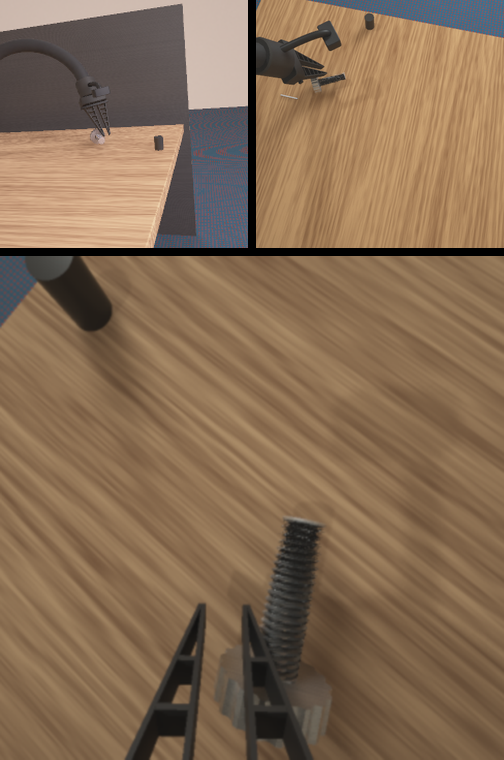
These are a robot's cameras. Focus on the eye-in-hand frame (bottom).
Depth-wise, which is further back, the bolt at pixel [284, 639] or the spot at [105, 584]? the spot at [105, 584]
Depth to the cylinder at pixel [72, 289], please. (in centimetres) 13.6 centimetres
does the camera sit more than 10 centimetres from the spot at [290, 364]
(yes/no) yes
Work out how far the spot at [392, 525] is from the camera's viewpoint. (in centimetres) 15.1 centimetres
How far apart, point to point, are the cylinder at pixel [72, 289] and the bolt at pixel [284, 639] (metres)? 0.193 metres
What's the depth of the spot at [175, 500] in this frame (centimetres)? 15.5 centimetres
